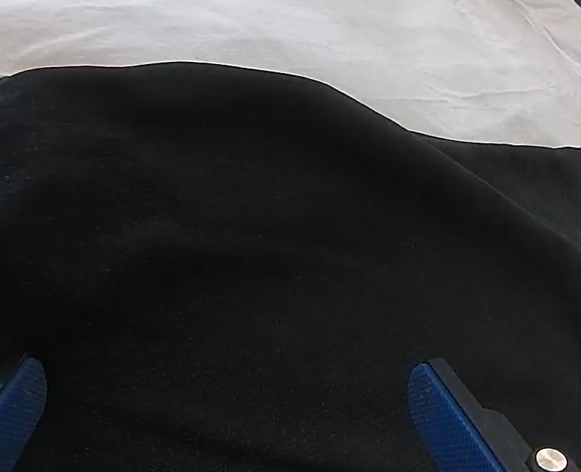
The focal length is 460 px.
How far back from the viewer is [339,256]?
0.178m

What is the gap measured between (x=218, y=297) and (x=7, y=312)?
6.6 cm

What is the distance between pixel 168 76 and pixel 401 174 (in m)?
0.109

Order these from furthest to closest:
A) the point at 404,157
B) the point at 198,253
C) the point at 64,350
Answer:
the point at 404,157
the point at 198,253
the point at 64,350

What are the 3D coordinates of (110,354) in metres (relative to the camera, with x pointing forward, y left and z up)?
(0.124, 0.052, -0.035)

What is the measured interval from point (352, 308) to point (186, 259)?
6.5 centimetres

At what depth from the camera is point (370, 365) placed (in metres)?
0.162

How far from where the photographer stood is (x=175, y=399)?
12.7cm

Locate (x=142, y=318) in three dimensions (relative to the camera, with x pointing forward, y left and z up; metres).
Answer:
(0.132, 0.044, -0.025)

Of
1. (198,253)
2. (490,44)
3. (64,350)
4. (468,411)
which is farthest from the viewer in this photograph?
(490,44)

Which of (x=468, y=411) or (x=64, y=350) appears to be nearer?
(x=468, y=411)

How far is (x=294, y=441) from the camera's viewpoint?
13.6 cm

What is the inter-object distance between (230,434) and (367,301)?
7.4 centimetres

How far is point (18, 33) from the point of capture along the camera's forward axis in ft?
0.619

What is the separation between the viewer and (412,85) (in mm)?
362

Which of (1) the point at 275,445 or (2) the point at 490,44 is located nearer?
(1) the point at 275,445

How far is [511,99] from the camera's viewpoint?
0.482 meters

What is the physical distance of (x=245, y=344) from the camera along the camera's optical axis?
145mm

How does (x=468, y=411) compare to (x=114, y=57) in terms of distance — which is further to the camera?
(x=114, y=57)

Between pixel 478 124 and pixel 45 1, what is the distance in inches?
14.01

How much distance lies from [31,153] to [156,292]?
6.1cm

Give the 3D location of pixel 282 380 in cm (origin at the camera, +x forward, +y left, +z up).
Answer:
(14.5, 0.2, -4.7)

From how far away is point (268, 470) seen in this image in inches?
5.04
